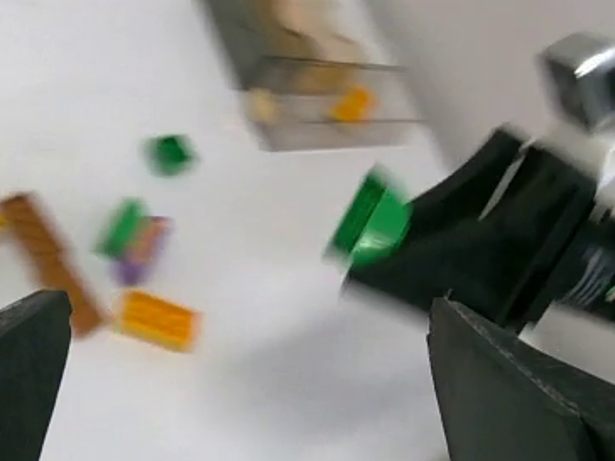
To place the green lego at (x=370, y=230) at the yellow lego at (x=164, y=323), the robot would have to move it horizontally to the left in the image.
Along the camera's depth axis, the yellow lego at (x=164, y=323) relative to the green lego at (x=370, y=230) is farther.
